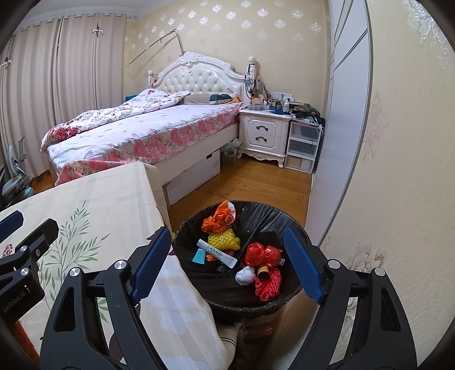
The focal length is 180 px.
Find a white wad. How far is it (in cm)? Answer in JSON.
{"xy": [245, 275], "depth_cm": 33.1}
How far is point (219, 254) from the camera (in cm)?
35.9
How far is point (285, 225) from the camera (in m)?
0.374
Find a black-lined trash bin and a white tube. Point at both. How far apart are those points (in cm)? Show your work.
Black-lined trash bin: pixel (256, 216), depth ~ 41.1 cm
White tube: pixel (217, 253), depth ~ 35.9 cm
Gap in the image plane ~ 11.5 cm
Depth gap = 41.1 - 35.9 = 5.2 cm
Straight-line distance = sqrt(gap in the image plane**2 + depth gap**2) = sqrt(11.5**2 + 5.2**2) = 12.6 cm
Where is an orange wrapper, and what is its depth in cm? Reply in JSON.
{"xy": [219, 219], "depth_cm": 37.9}
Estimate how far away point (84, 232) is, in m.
0.226
